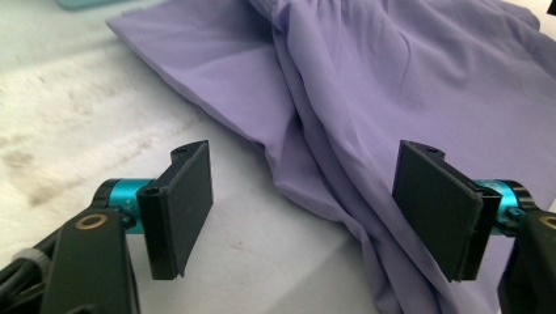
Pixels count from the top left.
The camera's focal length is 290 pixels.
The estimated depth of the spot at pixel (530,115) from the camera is 7 in.
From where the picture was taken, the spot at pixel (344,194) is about 4 in away.
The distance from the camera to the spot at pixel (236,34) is 6 in.
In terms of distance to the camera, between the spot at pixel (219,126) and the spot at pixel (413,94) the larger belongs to the spot at pixel (413,94).
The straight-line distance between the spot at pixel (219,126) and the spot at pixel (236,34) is 2 in.
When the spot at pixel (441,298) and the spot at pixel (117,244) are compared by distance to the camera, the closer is the spot at pixel (117,244).
